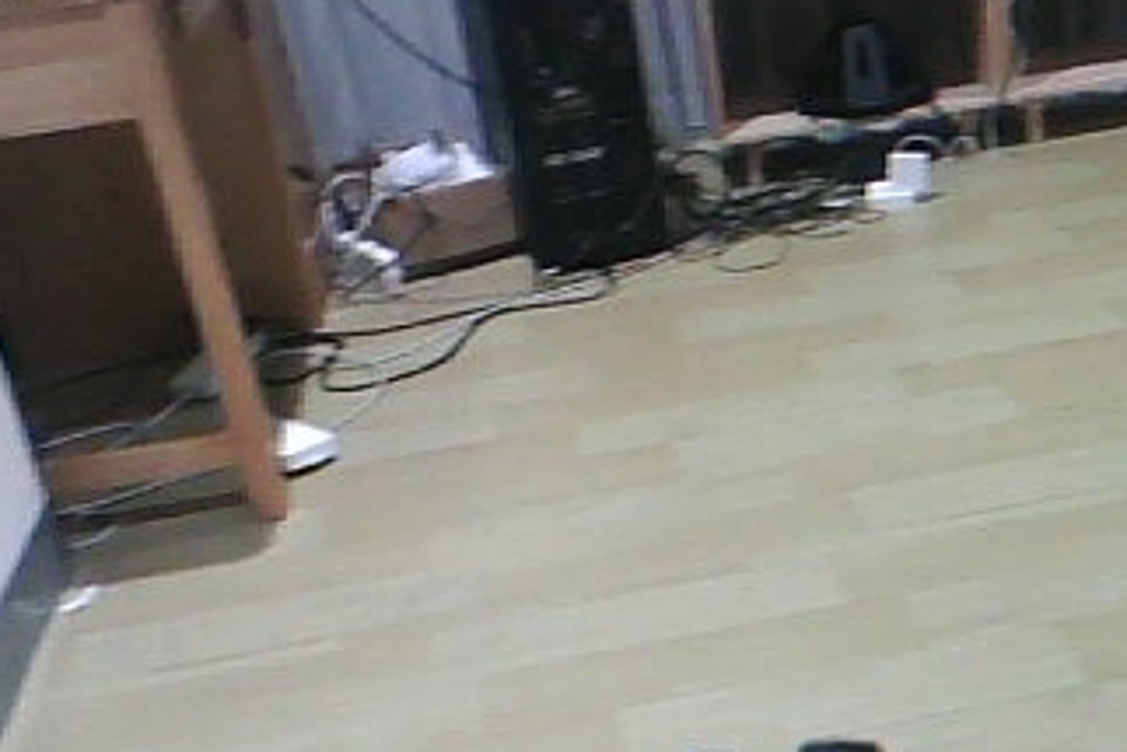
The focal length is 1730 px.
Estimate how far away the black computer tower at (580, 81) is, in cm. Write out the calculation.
Real span ~ 29.7 cm
Endpoints: (481, 99), (643, 70)
Span in the image = sqrt((643 - 481)**2 + (99 - 70)**2) = 165 px
Distance from the camera = focal length * real span / span in the image = 1730 * 29.7 / 165 = 311.4 cm
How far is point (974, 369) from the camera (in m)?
2.544
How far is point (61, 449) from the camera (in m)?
2.632
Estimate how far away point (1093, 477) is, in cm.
218.9
